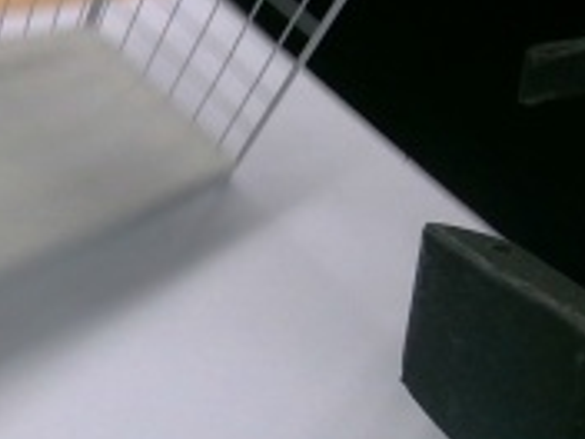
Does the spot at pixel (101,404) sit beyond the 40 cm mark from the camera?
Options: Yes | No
No
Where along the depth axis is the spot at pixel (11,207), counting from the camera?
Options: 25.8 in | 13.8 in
13.8 in
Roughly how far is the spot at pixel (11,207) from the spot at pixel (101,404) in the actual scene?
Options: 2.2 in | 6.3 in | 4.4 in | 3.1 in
4.4 in
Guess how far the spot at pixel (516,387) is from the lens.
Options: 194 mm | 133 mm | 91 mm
91 mm
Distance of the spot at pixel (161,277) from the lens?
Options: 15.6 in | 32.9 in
15.6 in
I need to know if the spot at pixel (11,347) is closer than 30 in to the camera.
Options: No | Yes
Yes
